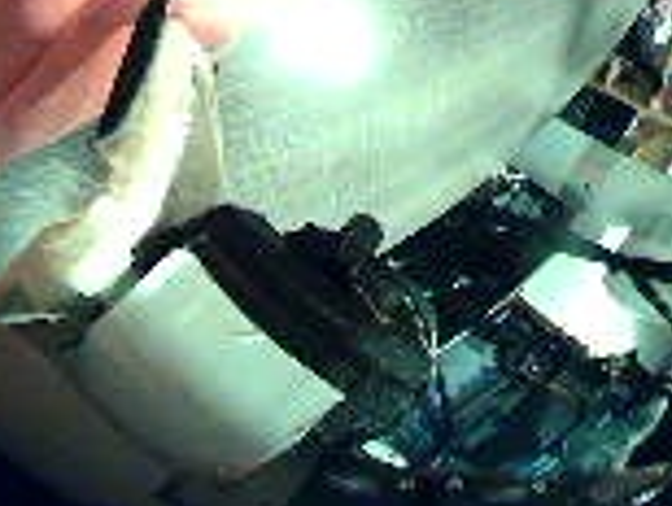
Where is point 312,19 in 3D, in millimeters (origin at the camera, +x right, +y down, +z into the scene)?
(-9, -73, 92)

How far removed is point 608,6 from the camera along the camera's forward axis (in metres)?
0.22

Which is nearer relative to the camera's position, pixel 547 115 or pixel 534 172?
pixel 547 115

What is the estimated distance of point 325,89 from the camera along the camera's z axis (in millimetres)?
122

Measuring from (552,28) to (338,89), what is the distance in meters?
0.18

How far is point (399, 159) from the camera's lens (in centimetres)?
19.0

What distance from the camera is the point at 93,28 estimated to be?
62mm

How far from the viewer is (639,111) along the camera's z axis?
5.822 ft

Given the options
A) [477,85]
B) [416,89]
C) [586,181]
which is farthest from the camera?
[586,181]

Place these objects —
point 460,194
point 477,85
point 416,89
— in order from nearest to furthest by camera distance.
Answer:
point 416,89, point 477,85, point 460,194

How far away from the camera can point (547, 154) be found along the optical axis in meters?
0.40

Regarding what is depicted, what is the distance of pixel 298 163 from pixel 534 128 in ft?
0.84

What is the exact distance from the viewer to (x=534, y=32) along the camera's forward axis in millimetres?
168

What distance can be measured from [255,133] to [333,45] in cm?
4.6

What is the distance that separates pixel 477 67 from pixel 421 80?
47mm

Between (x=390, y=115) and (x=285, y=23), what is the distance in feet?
0.26

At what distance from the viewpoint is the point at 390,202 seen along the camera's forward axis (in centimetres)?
22.6

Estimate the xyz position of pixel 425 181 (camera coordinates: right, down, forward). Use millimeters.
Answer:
(59, -44, 229)

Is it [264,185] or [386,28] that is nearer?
[386,28]

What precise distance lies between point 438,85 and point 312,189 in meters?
0.08

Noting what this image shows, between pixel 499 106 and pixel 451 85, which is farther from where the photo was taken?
pixel 499 106

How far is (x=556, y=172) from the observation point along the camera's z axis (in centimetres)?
40.2

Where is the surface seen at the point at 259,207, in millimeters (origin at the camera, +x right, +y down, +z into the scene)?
(-35, -19, 166)
